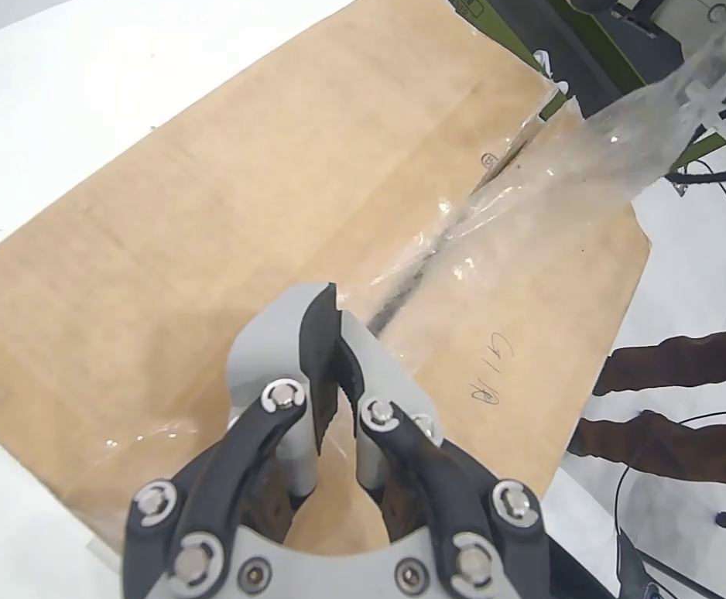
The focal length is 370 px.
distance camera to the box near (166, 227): 13.8 centimeters.
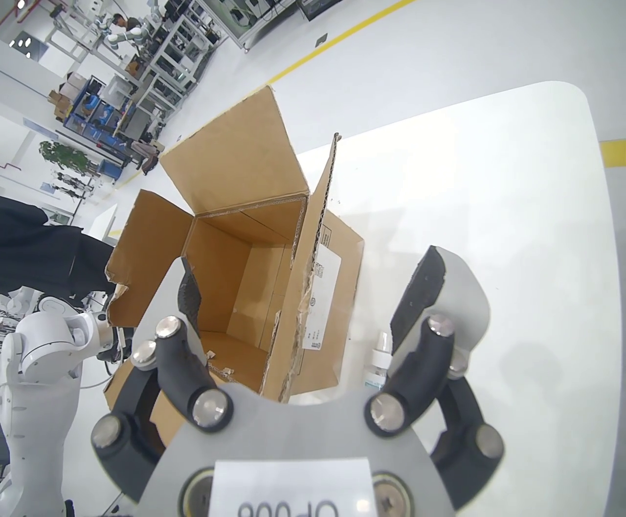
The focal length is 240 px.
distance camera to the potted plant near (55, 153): 468.0 centimeters.
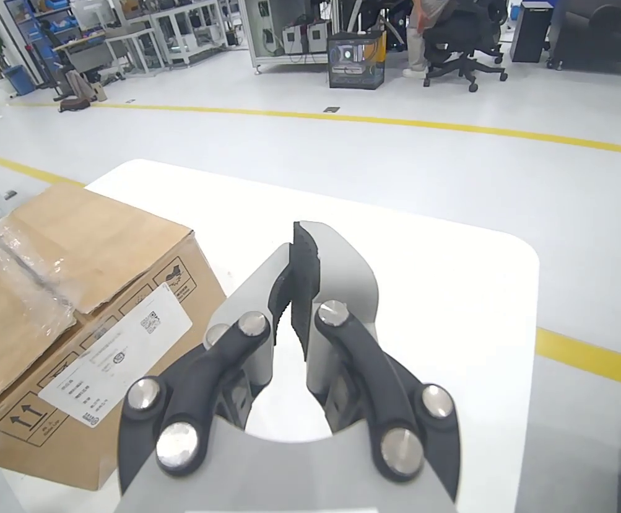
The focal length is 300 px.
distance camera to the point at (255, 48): 317.7 centimeters.
